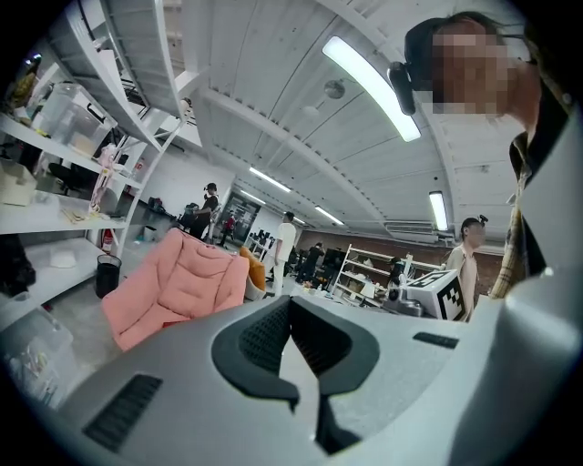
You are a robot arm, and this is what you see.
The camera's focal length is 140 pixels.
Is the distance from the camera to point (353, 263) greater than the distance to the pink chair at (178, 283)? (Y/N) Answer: Y
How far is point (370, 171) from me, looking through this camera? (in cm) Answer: ~221.3 cm
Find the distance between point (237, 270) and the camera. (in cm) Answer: ~90.8 cm
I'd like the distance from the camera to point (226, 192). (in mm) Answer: ~4614 mm
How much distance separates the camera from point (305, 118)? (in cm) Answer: ~168.1 cm
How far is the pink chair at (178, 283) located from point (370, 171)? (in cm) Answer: ~302.1 cm
